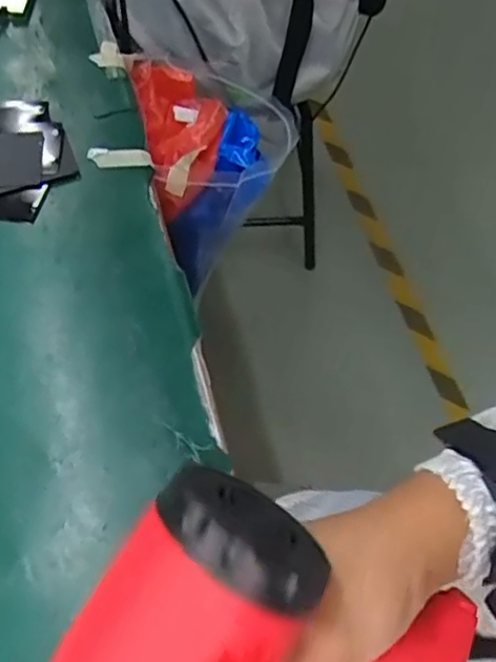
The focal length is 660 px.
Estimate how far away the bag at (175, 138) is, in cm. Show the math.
Endpoints: (135, 60), (171, 222)
True span ≈ 16.4 cm
Span in pixels = √((171 - 135)² + (222 - 60)²) = 166 px
Distance = focal length · true span / span in pixels = 660 · 16.4 / 166 = 65.2 cm
